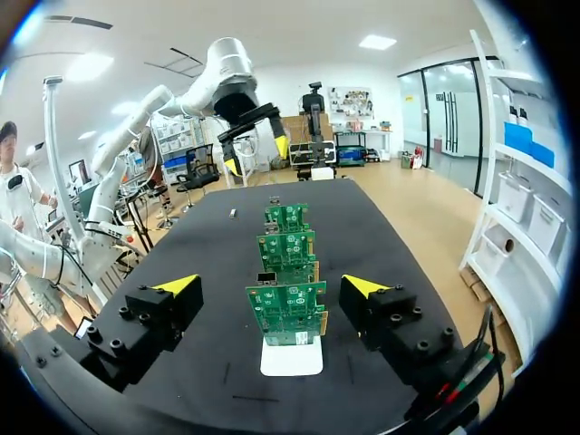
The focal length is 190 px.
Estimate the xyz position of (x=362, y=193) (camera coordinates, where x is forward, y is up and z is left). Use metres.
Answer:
(0.645, 0.064, -0.307)

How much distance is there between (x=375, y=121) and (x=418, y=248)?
11.544 ft

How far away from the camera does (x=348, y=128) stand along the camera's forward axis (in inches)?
147.76

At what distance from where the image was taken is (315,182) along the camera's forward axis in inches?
31.56

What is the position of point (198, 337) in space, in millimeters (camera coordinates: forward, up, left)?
(233, -198, 124)

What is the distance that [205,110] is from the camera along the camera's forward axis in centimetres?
42.1

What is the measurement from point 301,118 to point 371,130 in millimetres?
1702

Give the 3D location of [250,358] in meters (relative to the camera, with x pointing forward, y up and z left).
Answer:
(0.201, -0.200, 0.037)

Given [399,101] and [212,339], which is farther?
[399,101]

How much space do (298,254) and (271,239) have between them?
0.038 metres

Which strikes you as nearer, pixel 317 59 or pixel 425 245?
pixel 425 245

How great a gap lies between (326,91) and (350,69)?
2.811 ft

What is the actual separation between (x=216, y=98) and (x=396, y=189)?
2.777m

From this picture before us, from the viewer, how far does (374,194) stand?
2341mm

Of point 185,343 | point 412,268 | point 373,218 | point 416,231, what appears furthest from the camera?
point 416,231

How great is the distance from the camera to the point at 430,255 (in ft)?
3.881

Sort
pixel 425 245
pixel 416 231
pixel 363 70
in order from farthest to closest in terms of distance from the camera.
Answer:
1. pixel 363 70
2. pixel 416 231
3. pixel 425 245

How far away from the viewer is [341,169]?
3.556m

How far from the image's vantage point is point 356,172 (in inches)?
128.77

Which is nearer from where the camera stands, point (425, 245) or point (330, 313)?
point (330, 313)

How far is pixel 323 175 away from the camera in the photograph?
2.429 m

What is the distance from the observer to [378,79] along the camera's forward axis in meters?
3.184

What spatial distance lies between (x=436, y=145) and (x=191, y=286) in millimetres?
4617
